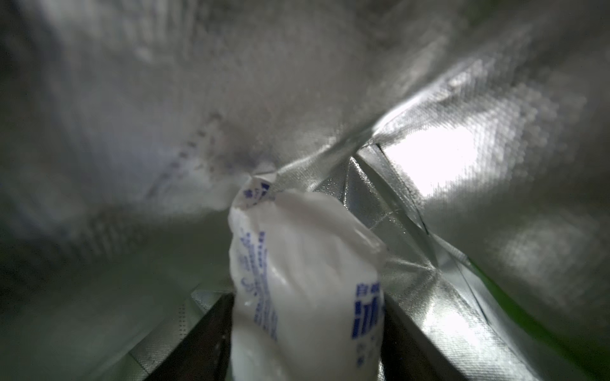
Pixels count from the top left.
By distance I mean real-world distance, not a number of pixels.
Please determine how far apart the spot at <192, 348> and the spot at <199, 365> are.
0.6cm

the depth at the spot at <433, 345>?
7.5cm

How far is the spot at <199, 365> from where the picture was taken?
7.3cm

